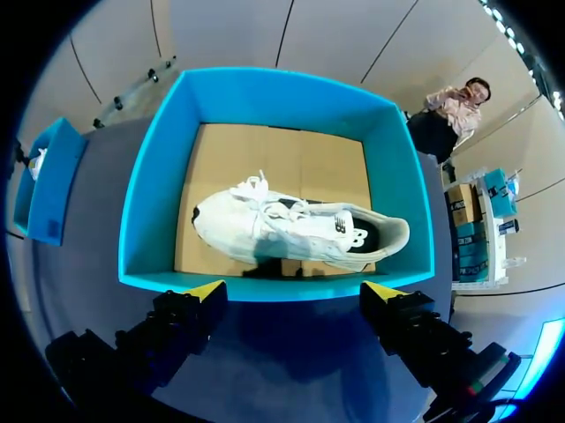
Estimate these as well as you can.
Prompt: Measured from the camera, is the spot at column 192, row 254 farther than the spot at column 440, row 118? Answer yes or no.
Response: no

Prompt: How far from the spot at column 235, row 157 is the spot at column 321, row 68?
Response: approx. 156.4 cm

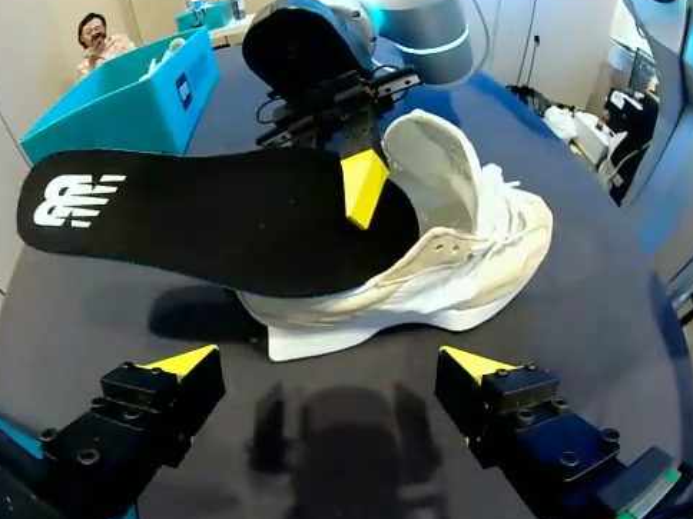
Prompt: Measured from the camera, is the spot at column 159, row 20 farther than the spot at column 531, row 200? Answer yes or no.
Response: yes

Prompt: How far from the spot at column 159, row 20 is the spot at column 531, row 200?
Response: approx. 287.0 cm

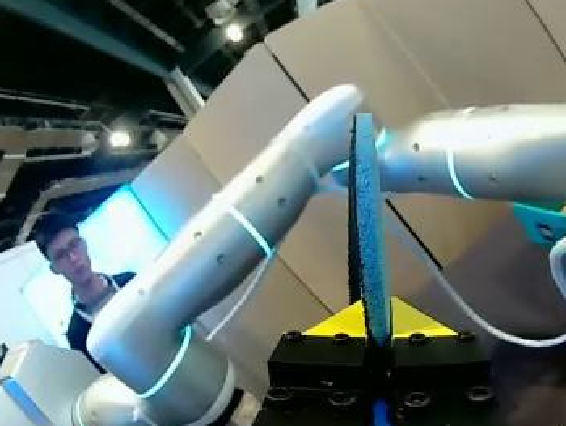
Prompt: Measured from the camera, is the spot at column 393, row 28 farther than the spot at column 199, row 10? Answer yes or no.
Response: no

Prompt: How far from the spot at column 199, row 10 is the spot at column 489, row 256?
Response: approx. 660.8 cm

